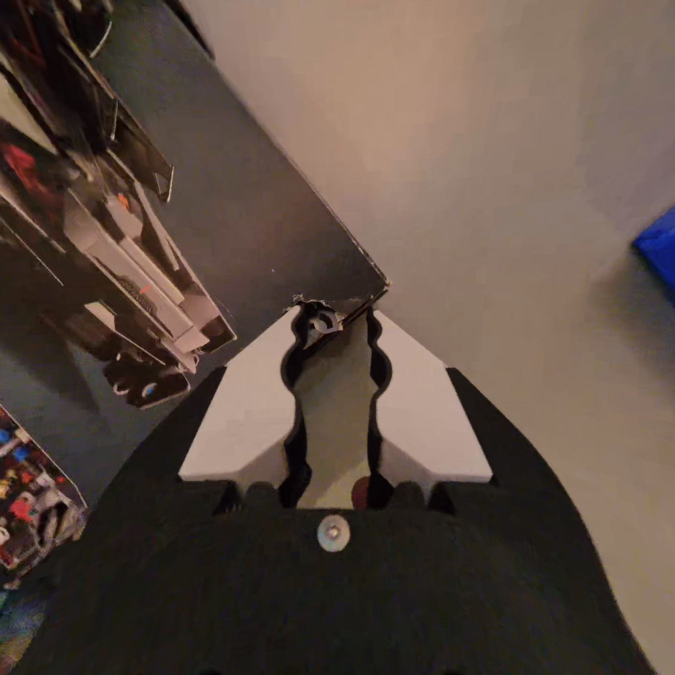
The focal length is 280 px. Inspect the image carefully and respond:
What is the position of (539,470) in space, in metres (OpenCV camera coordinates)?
(0.045, 0.030, 0.064)

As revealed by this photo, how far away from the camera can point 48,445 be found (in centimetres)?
14.5

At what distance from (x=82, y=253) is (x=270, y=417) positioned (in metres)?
0.134

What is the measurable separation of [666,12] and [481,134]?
11.8cm

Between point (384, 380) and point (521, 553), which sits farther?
point (384, 380)

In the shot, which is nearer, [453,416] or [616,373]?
[453,416]

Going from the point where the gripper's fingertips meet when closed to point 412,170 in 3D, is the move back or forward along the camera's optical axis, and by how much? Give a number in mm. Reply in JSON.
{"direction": "forward", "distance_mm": 31}

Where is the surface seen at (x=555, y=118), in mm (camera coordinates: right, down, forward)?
(135, -135, 175)

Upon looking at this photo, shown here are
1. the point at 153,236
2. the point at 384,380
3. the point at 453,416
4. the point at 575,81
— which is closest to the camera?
the point at 453,416

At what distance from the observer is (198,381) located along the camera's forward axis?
0.455ft

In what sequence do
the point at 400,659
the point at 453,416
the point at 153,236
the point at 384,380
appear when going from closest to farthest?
the point at 400,659 < the point at 453,416 < the point at 384,380 < the point at 153,236

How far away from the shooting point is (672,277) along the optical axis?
164 millimetres

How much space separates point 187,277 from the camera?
133 mm

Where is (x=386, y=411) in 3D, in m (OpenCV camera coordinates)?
(0.013, 0.020, 0.078)

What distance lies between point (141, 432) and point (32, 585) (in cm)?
30.1

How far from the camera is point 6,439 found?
0.478ft

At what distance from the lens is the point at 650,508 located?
201 millimetres

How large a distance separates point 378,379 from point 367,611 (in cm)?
7.3

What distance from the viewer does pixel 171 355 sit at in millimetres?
138

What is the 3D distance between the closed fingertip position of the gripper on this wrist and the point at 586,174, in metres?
0.180

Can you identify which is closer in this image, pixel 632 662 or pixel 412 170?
pixel 632 662

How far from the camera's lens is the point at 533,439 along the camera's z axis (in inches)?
7.87

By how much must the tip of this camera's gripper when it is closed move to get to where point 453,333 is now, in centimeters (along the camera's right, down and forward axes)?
(7.9, 1.2, 4.2)

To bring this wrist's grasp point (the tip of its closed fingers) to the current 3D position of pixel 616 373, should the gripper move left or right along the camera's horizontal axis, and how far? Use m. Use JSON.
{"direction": "right", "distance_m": 0.188}

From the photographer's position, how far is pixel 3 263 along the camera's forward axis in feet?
0.450

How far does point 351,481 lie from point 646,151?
287 mm

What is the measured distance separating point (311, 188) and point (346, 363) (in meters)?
0.115
